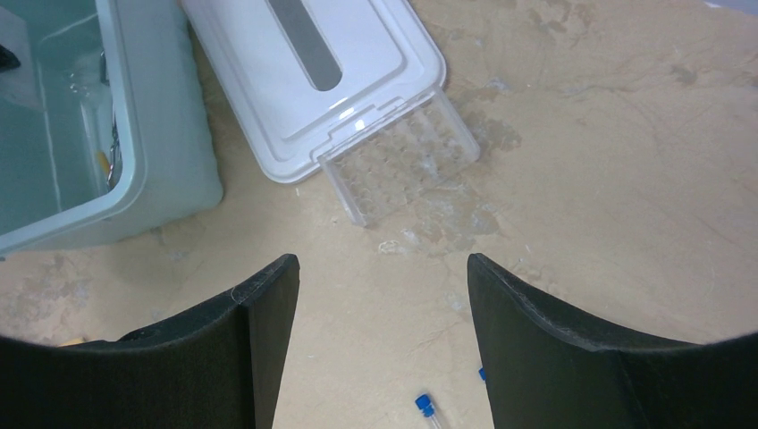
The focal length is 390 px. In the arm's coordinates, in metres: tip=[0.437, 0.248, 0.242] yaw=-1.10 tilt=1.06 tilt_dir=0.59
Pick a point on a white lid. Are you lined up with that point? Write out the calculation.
White lid: pixel (351, 48)
Spot straight below the gripper: (434, 272)
Error right in the image ≈ -0.076 m
Error up in the image ≈ 0.225 m
Image right, in the arm's axes = (cos(yaw), sin(yaw)) = (cos(-1.10), sin(-1.10)) = (0.454, -0.891)
Image up, in the arm's axes = (-sin(yaw), cos(yaw)) = (0.891, 0.454)
Move = error right × image right + error up × image up = -0.076 × (0.454, -0.891) + 0.225 × (0.891, 0.454) = (0.166, 0.170) m
Goal = tip + move = (0.437, 0.248) + (0.166, 0.170) = (0.603, 0.418) m
Distance to move = √(0.166² + 0.170²) = 0.238 m
Lined up (within 0.02 m)? 0.238 ≥ 0.02, so no
